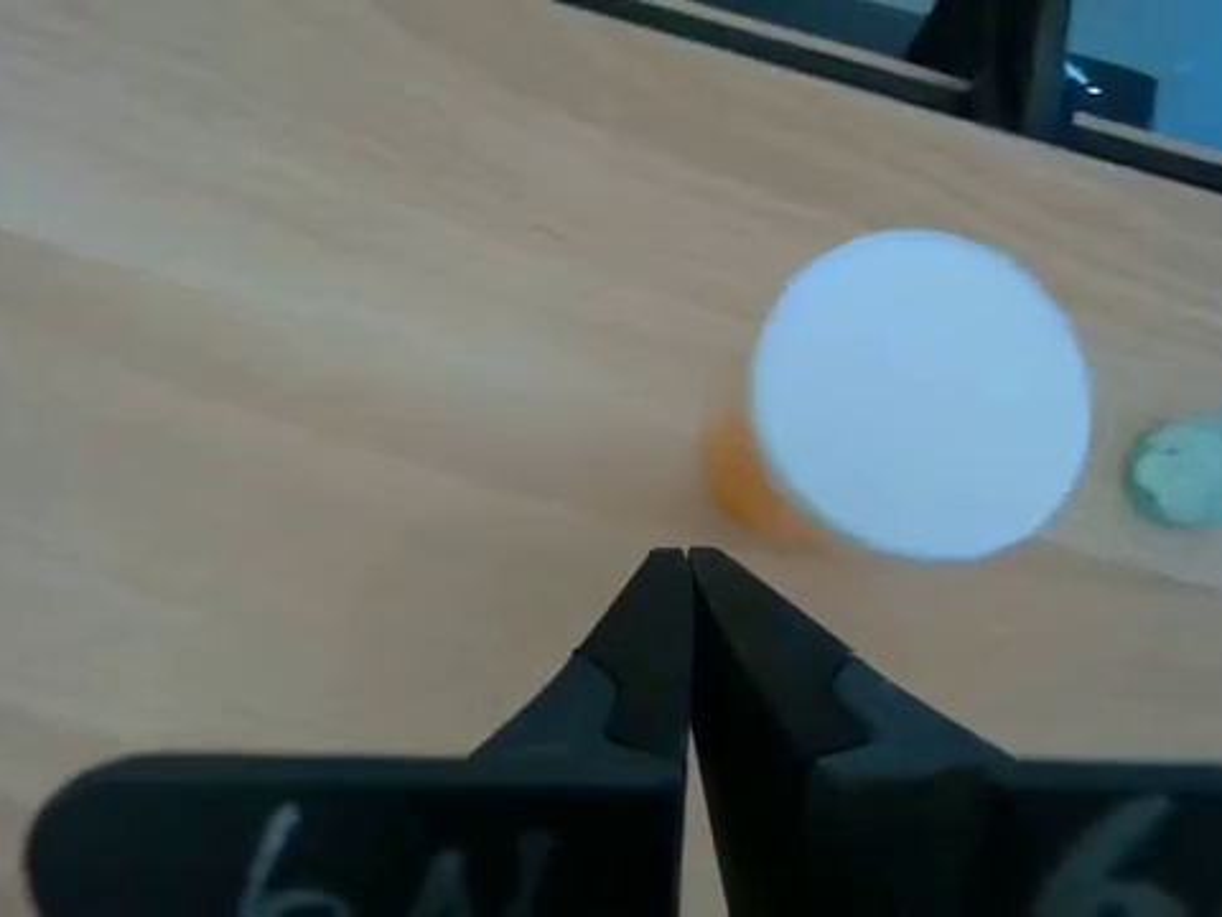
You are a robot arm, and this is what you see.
(1) How far should the jaws open to grab the orange bottle? (Unit: centimetres)
Solution: 4.3
